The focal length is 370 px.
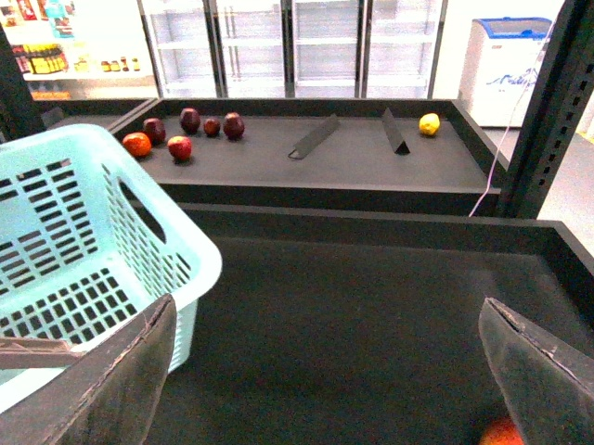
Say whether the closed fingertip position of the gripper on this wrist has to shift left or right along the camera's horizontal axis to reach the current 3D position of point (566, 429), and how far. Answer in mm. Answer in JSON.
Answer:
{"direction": "right", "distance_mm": 44}

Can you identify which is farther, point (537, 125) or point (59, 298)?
point (537, 125)

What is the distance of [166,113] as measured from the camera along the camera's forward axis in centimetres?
154.4

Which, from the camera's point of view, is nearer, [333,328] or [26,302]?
[26,302]

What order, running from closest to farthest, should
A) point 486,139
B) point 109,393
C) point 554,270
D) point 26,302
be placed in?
1. point 109,393
2. point 26,302
3. point 554,270
4. point 486,139

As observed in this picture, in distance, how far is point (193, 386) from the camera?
0.510 metres

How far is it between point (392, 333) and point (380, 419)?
0.149 m

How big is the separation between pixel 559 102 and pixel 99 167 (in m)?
0.736

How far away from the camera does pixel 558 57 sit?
614 millimetres

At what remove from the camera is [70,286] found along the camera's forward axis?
20.77 inches

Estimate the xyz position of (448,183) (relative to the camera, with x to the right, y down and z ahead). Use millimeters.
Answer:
(412, -120, 1002)

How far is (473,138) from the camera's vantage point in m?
1.162

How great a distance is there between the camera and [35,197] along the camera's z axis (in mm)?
456

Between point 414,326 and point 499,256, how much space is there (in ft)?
0.943

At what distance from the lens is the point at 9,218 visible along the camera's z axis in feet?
1.449

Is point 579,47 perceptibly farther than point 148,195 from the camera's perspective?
Yes

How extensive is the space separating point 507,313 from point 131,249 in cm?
49.1

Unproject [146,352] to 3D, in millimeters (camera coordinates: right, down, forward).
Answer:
(-33, 28, 81)

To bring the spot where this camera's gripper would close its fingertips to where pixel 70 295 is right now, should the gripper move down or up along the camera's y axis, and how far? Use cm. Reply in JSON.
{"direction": "down", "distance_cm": 7.3}

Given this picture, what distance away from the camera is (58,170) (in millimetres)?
448

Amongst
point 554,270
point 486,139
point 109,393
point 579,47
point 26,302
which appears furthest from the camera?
point 486,139

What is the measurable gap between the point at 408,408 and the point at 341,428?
0.096 meters

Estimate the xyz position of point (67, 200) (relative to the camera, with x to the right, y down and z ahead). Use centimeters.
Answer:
(-30.2, -3.5, 48.1)

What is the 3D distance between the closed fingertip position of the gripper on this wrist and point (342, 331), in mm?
522

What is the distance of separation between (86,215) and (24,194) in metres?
0.083

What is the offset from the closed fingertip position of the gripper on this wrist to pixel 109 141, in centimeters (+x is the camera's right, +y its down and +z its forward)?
(-23.6, -12.6, 34.5)

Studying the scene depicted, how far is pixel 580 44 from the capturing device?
22.93 inches
